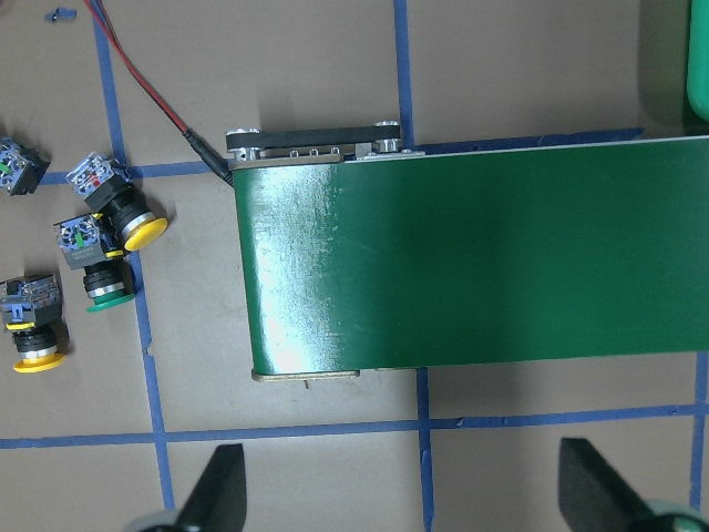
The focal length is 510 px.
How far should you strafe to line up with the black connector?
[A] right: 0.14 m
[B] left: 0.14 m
B
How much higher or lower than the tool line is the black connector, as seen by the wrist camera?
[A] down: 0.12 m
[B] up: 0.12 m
B
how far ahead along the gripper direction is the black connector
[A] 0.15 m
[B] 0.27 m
B
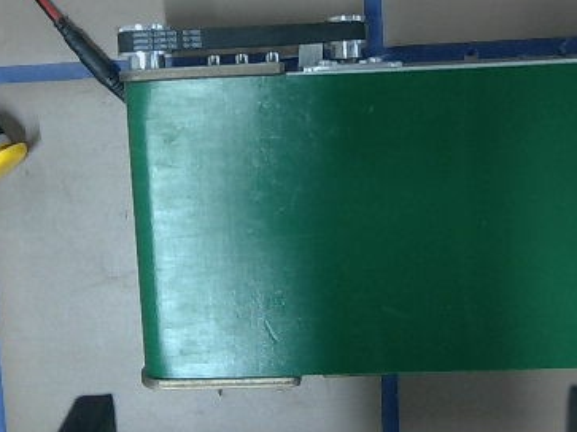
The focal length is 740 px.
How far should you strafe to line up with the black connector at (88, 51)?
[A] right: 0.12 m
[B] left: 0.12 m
B
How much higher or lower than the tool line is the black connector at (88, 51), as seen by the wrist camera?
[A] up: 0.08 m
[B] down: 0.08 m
A
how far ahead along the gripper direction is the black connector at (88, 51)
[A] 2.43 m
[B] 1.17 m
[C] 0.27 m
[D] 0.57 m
C
